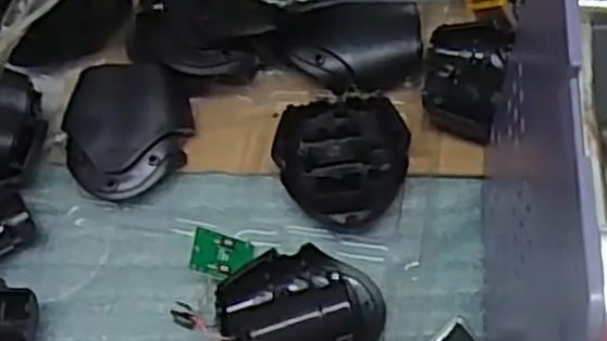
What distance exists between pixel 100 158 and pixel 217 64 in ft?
0.200

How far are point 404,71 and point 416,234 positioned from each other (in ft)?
0.235

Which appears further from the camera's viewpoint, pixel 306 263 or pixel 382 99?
pixel 382 99

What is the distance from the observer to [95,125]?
332 mm

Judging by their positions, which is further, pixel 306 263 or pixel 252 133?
pixel 252 133

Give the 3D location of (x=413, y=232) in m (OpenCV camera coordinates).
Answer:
(0.045, 0.025, 0.321)

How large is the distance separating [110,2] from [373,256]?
0.177 metres

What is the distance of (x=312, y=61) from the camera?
34.2 cm

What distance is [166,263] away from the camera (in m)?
0.325

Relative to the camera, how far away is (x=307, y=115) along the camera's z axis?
0.336 meters

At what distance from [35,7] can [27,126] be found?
0.263 feet

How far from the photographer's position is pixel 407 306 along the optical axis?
30.6cm

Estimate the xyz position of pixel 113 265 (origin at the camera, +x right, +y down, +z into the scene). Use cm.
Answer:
(-7.7, 3.8, 32.5)

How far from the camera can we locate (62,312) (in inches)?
12.43

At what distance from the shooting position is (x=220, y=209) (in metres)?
0.334

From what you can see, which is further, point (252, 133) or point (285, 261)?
point (252, 133)

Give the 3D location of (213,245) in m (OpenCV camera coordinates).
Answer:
(-0.035, 0.029, 0.308)

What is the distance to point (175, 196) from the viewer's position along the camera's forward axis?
33.6cm

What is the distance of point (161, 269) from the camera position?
324 millimetres

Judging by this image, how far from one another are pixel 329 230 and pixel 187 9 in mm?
120
